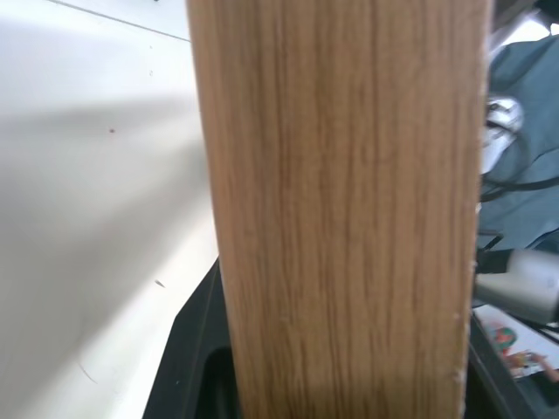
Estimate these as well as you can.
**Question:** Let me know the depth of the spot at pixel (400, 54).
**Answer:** 0.053 m, roughly.

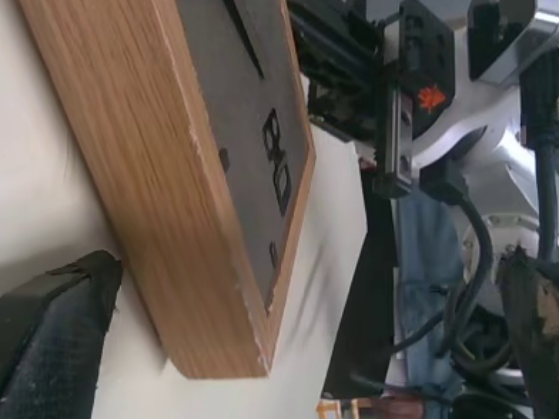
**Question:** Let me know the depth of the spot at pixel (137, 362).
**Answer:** 0.124 m, roughly.

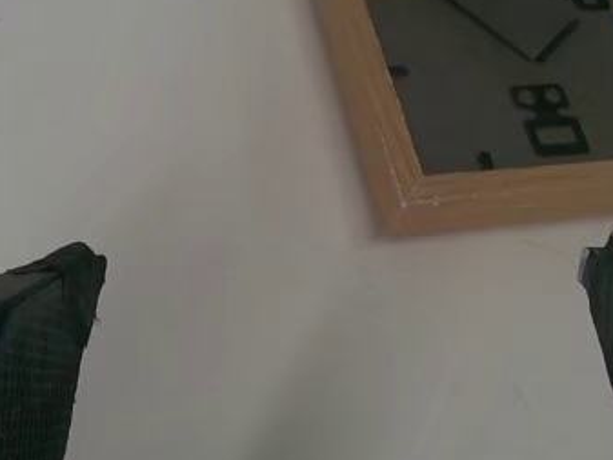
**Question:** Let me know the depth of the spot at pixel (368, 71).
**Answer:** 0.213 m, roughly.

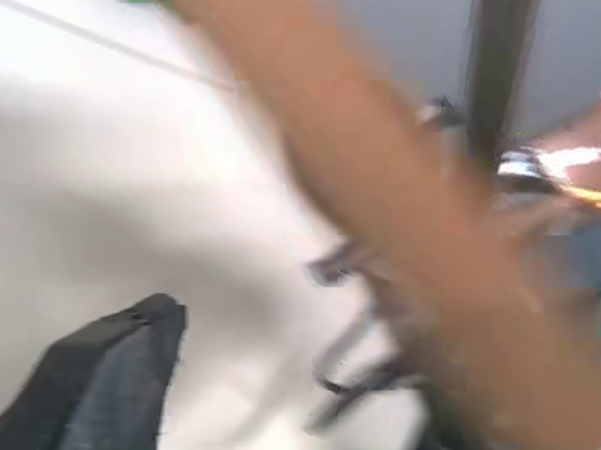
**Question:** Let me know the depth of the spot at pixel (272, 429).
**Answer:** 0.365 m, roughly.

